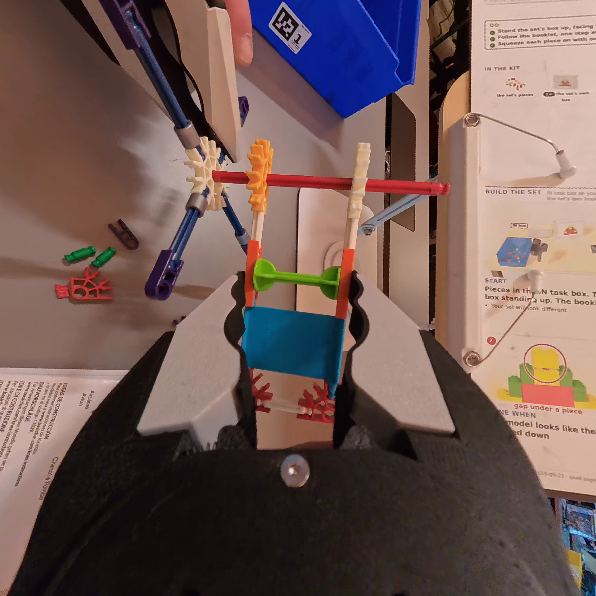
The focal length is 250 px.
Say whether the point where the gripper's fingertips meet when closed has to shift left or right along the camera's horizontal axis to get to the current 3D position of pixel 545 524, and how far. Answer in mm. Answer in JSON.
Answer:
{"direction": "right", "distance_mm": 45}

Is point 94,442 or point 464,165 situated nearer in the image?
point 94,442

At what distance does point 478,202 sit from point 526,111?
109 mm

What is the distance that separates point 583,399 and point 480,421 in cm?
21.5

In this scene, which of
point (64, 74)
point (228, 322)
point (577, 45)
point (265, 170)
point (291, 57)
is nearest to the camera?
point (228, 322)

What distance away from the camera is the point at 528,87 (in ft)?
0.720

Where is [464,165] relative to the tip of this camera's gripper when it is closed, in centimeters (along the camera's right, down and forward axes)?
(13.2, -9.0, 4.6)

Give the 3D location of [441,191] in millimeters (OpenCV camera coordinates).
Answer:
(74, -54, 128)

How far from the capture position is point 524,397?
0.192m

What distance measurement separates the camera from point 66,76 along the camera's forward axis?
0.593ft

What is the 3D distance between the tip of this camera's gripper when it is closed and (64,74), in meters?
0.225

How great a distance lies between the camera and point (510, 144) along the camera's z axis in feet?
0.708

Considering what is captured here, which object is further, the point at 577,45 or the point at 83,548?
the point at 577,45

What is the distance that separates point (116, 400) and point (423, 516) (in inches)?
2.92

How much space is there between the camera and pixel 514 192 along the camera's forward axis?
211mm

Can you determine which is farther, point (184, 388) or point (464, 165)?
point (464, 165)

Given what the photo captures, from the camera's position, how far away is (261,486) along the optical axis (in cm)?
4.7

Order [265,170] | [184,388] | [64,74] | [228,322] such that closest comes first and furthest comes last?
[184,388], [228,322], [265,170], [64,74]

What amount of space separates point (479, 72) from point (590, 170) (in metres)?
0.127

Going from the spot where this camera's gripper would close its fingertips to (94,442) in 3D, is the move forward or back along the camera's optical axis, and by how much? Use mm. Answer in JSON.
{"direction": "back", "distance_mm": 95}

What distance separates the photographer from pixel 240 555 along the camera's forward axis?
0.130ft

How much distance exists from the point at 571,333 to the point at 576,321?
0.41 inches

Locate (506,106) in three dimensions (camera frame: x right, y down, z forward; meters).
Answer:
(0.183, -0.168, 0.220)

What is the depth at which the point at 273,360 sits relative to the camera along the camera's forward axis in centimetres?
14.9

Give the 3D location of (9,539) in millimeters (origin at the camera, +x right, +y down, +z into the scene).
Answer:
(-163, 136, 141)

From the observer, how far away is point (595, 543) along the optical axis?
297.2 cm

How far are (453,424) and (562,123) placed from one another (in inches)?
11.83
